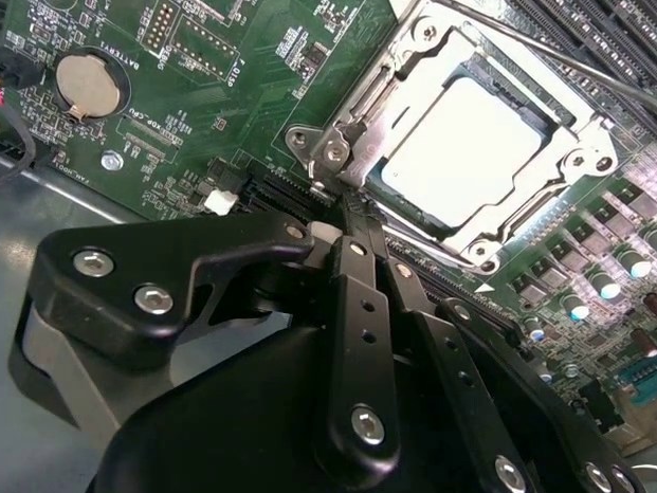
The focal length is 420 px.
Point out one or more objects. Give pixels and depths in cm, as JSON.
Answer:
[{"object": "cpu cover", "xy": [409, 98], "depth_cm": 13.2}]

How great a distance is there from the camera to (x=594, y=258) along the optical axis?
0.172 m

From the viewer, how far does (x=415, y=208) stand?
15.8 centimetres

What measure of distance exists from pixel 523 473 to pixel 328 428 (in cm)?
3.4

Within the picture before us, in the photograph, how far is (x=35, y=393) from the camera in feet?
0.251

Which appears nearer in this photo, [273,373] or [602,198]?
[273,373]

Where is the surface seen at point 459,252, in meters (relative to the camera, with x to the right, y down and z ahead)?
(0.052, 0.002, 0.166)

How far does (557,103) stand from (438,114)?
41 millimetres

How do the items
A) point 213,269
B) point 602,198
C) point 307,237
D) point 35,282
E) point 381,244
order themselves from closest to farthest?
point 35,282 → point 213,269 → point 307,237 → point 381,244 → point 602,198

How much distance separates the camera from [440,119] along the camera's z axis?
0.438 feet

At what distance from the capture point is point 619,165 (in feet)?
0.494

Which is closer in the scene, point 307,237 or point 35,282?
point 35,282

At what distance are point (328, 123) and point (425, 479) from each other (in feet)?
0.367

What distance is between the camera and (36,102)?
0.464 feet

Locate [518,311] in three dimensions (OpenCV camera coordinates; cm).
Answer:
(8.6, 2.9, 19.0)

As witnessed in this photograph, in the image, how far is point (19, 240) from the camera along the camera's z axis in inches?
5.29

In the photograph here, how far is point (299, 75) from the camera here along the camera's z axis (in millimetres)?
136

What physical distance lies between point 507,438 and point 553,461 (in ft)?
0.058
